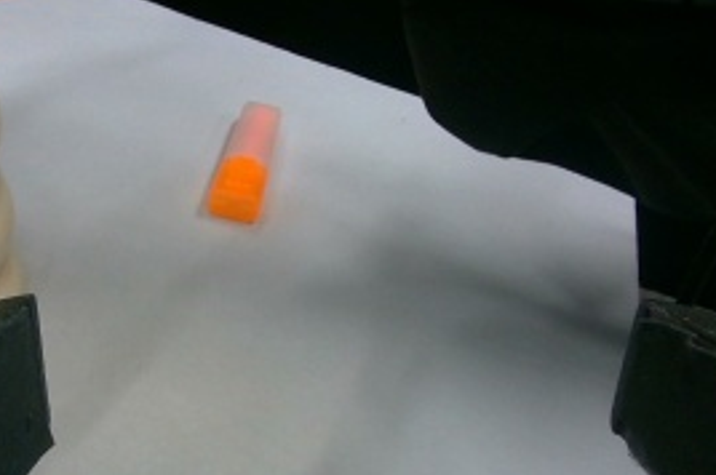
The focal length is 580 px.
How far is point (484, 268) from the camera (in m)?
0.306
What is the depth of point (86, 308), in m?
0.233
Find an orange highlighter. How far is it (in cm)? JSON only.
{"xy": [239, 190], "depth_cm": 29.0}
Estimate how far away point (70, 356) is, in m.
0.213
